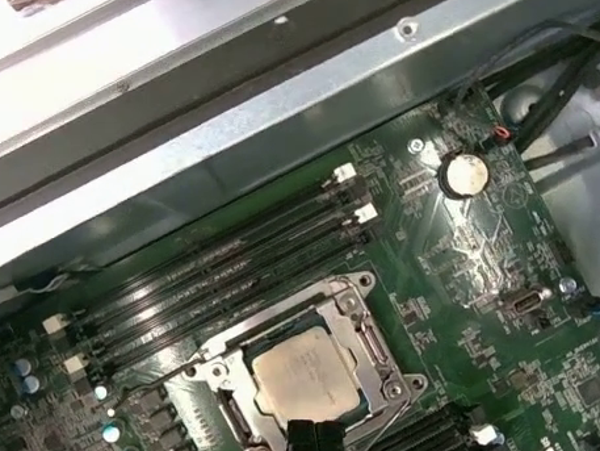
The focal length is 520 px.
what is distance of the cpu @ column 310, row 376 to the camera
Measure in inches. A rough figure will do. 9 inches
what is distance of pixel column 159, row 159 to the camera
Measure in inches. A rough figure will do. 4 inches
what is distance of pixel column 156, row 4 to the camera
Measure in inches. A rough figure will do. 11 inches
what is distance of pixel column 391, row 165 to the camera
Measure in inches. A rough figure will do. 10 inches
